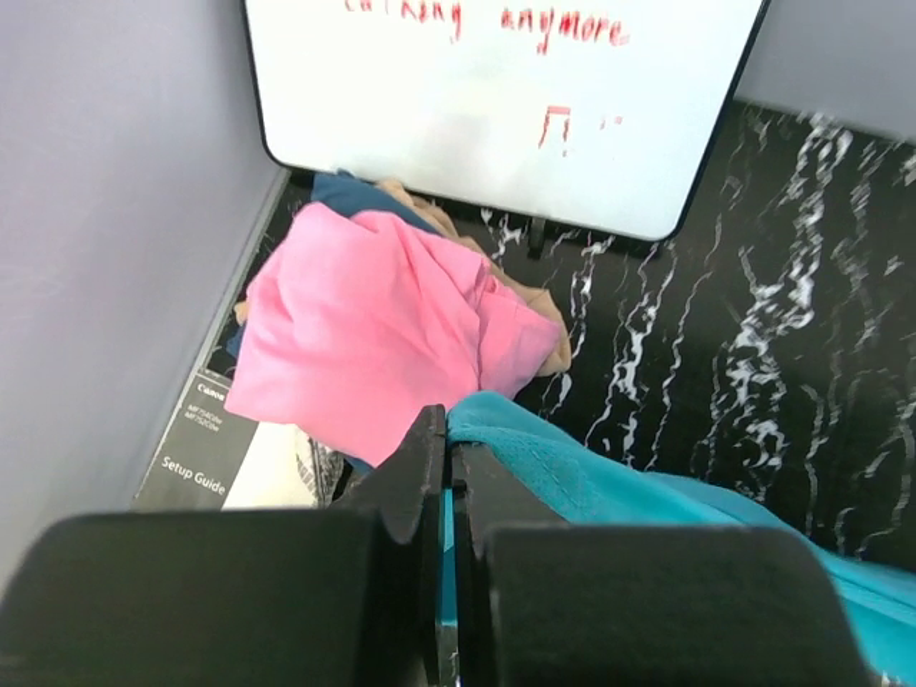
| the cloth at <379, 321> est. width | 250 mm |
